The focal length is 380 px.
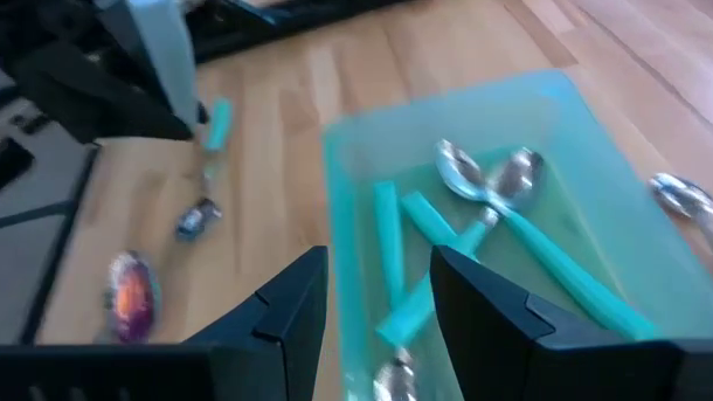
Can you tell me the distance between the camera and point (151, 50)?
198 mm

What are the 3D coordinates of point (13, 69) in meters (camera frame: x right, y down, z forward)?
(-0.162, -0.062, 0.176)

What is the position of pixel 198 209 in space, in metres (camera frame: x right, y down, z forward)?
(-0.152, 0.009, 0.363)

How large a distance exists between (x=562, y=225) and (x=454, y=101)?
123mm

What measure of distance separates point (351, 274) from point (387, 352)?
6.5cm

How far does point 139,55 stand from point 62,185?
0.333 meters

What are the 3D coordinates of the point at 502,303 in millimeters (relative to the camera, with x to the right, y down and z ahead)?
(28, 20, 72)

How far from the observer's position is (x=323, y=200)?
345mm

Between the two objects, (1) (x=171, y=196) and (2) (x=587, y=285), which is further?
(1) (x=171, y=196)

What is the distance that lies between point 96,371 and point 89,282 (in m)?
0.390

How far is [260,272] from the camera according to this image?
315 millimetres

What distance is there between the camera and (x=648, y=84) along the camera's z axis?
1.124ft

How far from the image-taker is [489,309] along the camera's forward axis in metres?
0.074

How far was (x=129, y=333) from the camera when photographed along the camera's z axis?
29.3 cm

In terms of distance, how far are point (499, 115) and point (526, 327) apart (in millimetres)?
279

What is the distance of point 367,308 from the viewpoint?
27.8 cm

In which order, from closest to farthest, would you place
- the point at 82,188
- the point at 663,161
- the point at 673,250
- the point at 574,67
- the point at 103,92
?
the point at 103,92 < the point at 673,250 < the point at 663,161 < the point at 574,67 < the point at 82,188

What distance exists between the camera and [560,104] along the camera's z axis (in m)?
0.310

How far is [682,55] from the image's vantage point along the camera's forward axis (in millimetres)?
354

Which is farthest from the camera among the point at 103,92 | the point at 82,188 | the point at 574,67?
the point at 82,188

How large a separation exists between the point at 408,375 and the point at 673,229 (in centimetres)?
21.1

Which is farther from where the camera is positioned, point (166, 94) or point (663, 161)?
point (663, 161)

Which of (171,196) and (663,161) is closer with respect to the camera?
(663,161)
